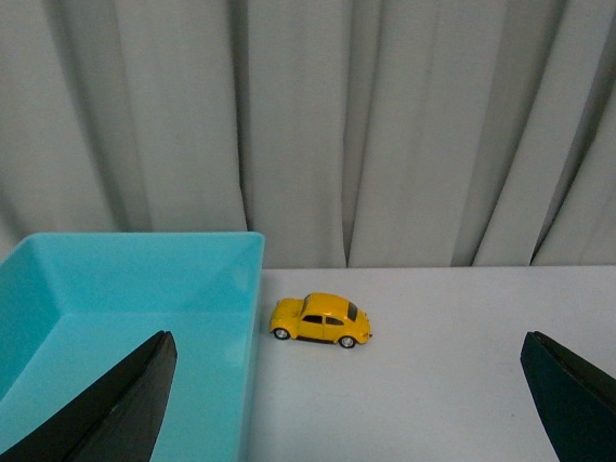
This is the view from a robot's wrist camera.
> Along the camera's viewing axis, how much farther is the spot at pixel (391, 258) than the spot at pixel (300, 122)? (in metres) Round it.
0.11
